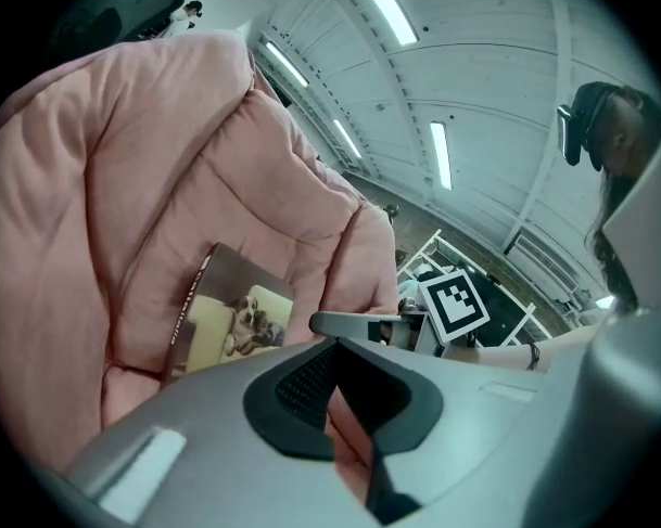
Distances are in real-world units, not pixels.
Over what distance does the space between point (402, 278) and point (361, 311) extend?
258.2 cm

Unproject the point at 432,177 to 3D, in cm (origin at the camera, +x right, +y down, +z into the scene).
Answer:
(193.0, -164.9, 254.9)

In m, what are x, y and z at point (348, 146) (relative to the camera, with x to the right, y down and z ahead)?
(0.474, -3.122, 3.745)

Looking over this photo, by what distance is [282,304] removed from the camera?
0.264 metres

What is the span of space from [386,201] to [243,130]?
14.302ft

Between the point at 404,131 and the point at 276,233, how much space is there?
3.243 metres

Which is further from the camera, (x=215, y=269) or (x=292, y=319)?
(x=292, y=319)

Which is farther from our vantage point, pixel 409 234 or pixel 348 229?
pixel 409 234

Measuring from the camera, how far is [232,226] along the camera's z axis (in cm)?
22.7

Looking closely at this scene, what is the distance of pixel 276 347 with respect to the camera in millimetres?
237

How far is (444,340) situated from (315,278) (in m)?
0.272

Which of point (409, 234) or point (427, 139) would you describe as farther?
point (409, 234)

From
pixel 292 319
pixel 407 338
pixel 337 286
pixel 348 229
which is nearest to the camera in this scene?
pixel 407 338

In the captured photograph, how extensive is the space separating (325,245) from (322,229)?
0.040 meters

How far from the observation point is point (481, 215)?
226.9 cm

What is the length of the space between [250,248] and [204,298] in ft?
0.370

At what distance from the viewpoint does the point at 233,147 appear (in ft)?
0.618

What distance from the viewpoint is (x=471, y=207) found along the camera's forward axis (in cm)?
235.8

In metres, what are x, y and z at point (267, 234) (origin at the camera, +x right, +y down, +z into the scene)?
(-0.114, -0.053, 0.283)

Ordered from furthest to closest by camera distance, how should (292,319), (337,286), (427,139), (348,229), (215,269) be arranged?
(427,139) → (348,229) → (337,286) → (292,319) → (215,269)

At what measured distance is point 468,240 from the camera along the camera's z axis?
2.671 meters

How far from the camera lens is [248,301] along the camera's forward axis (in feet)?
0.698

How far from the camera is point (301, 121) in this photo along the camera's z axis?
11.365 ft
